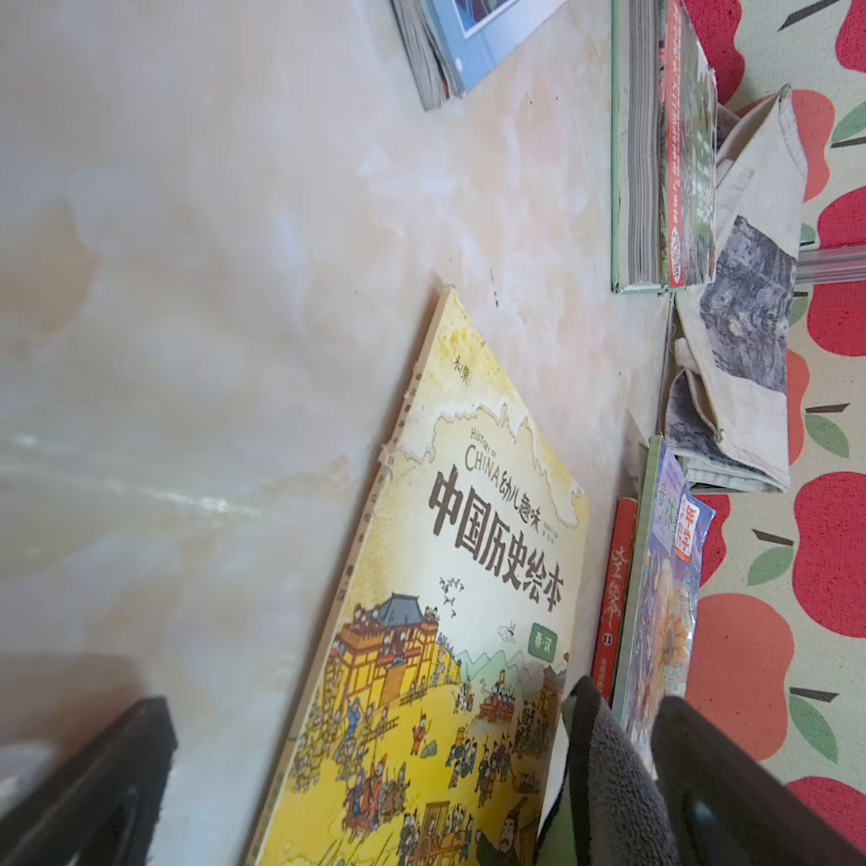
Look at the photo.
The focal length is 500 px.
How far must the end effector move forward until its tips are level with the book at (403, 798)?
approximately 0.031 m

